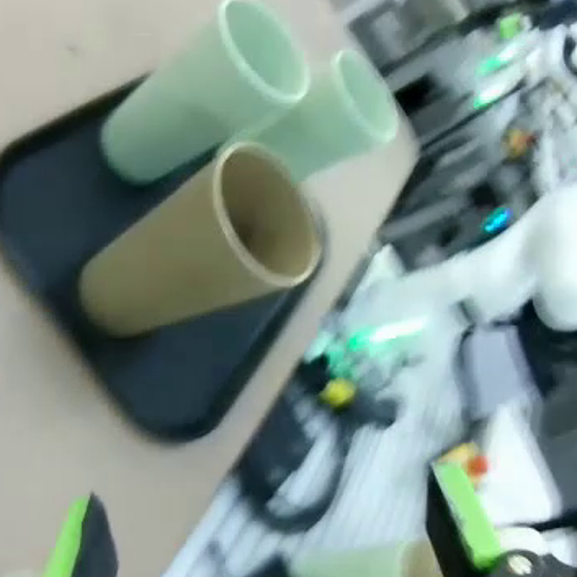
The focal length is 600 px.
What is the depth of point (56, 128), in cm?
43.4
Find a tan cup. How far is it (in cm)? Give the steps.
Location: (196, 244)
Edge pixels: (157, 207), (238, 305)
Span in the image = √((238 - 157)² + (305 - 207)²) = 127 px
True span ≈ 7.5 cm
Distance from the camera = focal length × true span / span in the image = 600 × 7.5 / 127 = 35.4 cm
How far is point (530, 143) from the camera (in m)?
2.16
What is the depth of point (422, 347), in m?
0.91
